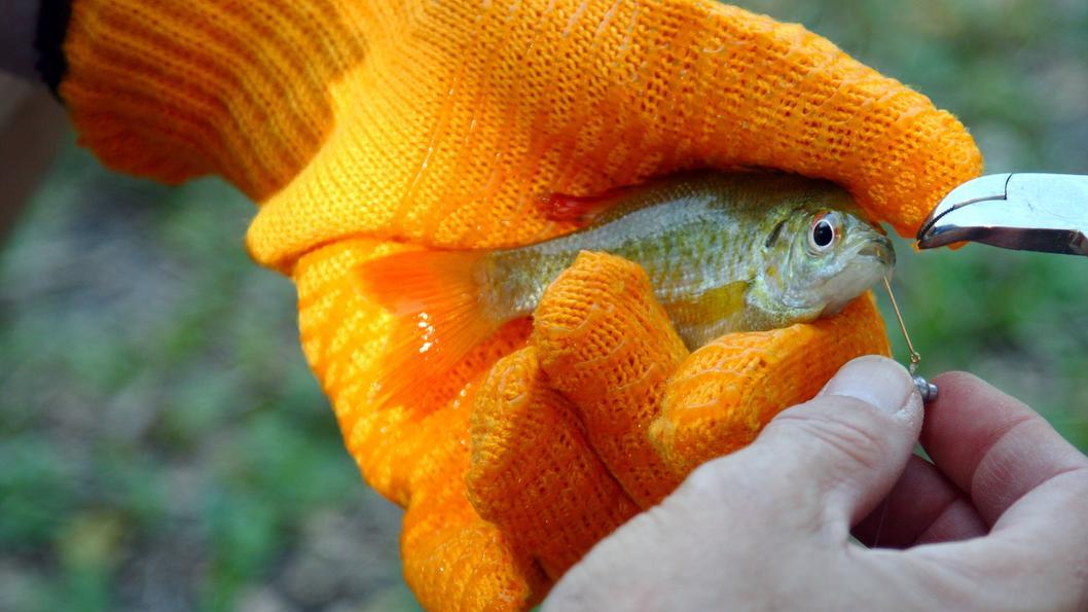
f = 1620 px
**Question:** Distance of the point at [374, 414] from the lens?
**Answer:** 35.0 cm

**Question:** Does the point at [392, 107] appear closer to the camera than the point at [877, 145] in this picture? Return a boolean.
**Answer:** False

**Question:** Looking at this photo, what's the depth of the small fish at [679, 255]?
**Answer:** 32.4 cm

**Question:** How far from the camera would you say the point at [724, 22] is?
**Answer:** 31.0 cm

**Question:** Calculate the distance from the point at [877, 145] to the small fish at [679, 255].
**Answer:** 4.7 cm

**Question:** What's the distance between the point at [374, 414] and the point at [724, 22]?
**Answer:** 11.3 cm

